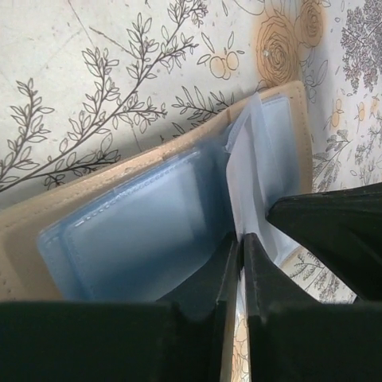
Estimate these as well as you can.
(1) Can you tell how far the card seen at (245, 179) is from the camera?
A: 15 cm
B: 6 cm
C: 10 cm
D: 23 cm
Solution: A
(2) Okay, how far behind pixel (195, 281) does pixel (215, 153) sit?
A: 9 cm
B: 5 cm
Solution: B
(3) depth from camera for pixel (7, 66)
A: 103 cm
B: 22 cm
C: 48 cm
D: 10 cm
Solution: D
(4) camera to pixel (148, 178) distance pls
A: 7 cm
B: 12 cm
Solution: B
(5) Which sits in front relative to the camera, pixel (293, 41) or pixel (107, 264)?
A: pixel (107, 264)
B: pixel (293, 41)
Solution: A
